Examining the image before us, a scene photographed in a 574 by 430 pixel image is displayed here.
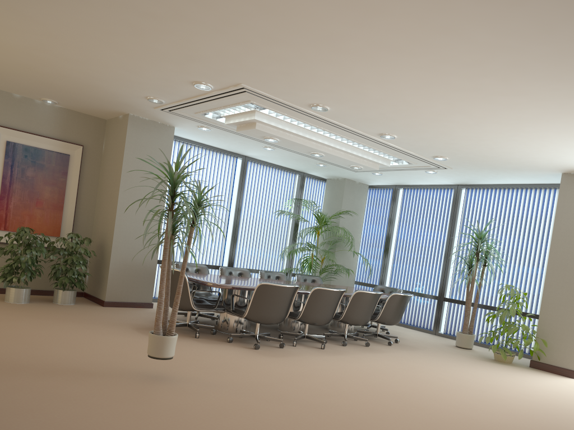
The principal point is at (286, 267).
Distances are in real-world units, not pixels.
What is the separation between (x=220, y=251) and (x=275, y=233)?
1460 mm

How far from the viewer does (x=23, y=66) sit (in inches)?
235

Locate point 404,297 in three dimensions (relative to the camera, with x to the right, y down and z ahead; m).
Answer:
(1.86, 0.48, 7.83)

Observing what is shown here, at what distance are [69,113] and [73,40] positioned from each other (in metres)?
3.39

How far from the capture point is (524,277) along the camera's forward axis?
8.80 m

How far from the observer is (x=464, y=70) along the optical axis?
14.0ft

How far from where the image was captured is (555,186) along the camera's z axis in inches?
332

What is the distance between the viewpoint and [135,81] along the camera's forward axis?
595cm

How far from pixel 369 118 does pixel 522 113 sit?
5.72ft

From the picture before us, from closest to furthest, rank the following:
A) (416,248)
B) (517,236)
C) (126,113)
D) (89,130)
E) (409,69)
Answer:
1. (409,69)
2. (126,113)
3. (89,130)
4. (517,236)
5. (416,248)

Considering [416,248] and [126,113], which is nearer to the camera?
[126,113]

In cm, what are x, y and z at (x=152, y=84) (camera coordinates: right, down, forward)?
(-163, -222, 599)

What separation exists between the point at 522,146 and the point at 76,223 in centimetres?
686

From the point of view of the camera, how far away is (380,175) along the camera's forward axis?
1001 cm

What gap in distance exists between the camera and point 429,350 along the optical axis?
7928 mm

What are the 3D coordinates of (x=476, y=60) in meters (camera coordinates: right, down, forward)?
(1.56, -1.70, 4.06)

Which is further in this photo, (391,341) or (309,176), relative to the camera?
(309,176)

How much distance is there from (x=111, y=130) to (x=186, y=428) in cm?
627

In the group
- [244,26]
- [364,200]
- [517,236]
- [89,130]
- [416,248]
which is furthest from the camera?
[364,200]

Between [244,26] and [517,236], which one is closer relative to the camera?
[244,26]

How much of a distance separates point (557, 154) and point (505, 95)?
7.76 feet

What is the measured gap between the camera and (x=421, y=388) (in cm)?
535

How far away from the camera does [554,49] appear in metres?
3.68
